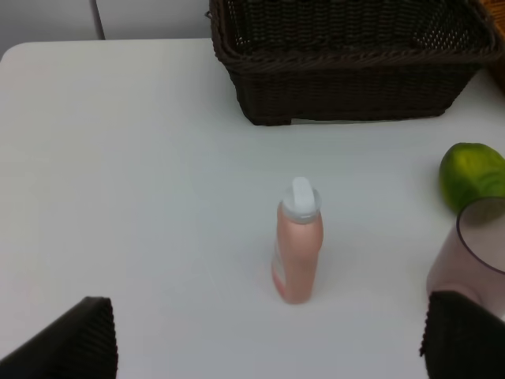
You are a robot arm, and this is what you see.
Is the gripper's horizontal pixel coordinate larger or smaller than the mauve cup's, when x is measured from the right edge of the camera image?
Larger
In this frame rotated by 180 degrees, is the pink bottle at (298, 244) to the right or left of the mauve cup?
Right
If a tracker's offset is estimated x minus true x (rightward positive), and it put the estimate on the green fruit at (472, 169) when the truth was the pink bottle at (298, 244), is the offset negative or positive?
Positive
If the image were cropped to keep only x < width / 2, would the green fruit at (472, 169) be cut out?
Yes
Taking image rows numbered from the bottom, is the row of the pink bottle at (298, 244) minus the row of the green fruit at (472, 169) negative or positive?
Negative
